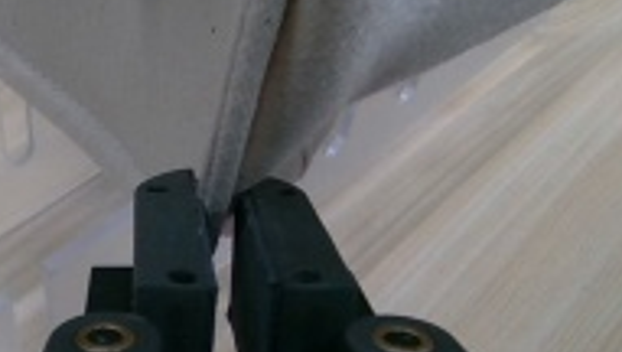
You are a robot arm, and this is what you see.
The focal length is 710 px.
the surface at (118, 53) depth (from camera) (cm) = 16.0
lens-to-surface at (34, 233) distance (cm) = 22.8
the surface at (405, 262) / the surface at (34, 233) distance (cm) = 12.7
